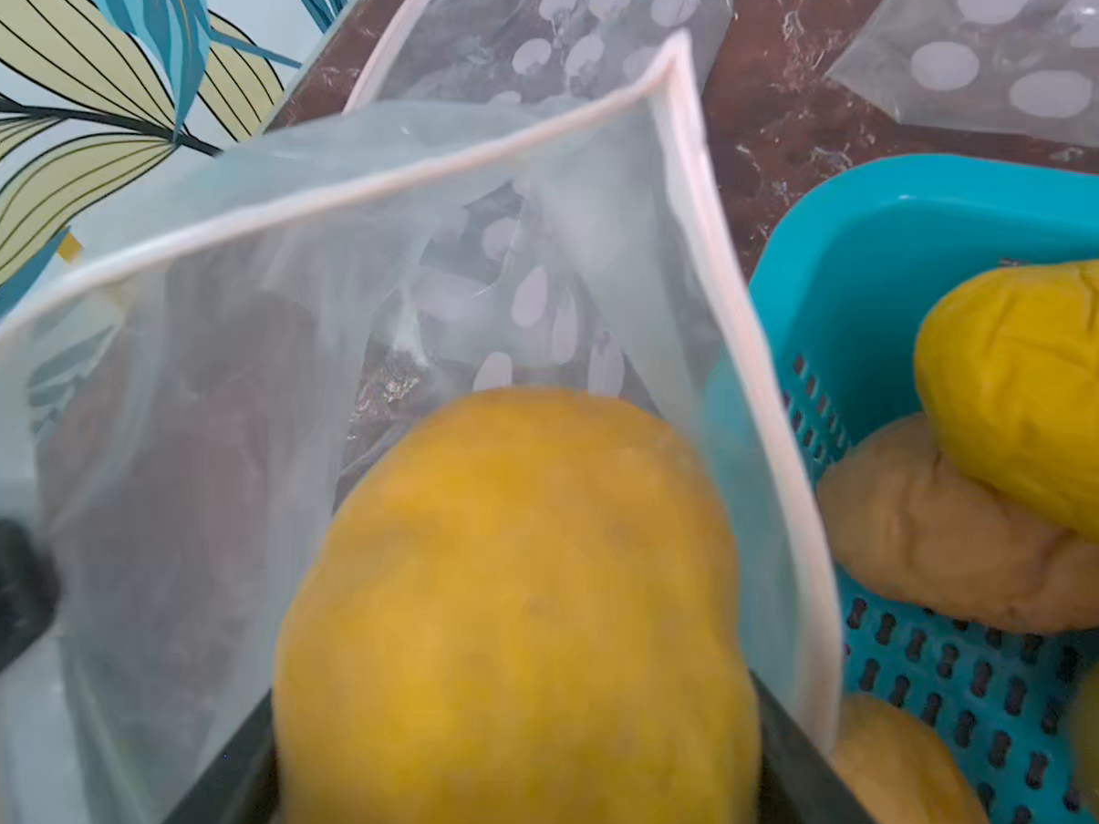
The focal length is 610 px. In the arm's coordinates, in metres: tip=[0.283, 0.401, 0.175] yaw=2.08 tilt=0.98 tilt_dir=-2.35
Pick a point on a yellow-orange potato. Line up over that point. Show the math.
Yellow-orange potato: pixel (508, 612)
Going straight down, the gripper lands at: (518, 695)
Gap right in the picture ≈ 0.012 m
Gap up in the picture ≈ 0.008 m
Picture right, in the arm's axes = (cos(yaw), sin(yaw)) = (cos(2.08), sin(2.08)) = (-0.487, 0.873)
Picture up, in the arm's axes = (-sin(yaw), cos(yaw)) = (-0.873, -0.487)
Move = gap right × picture right + gap up × picture up = 0.012 × (-0.487, 0.873) + 0.008 × (-0.873, -0.487) = (-0.013, 0.007) m
New position = tip + move = (0.283, 0.401) + (-0.013, 0.007) = (0.270, 0.408) m
Length of the move = √((-0.013)² + 0.007²) = 0.015 m
Lined up before moving (within 0.02 m)? 0.015 < 0.02, so yes
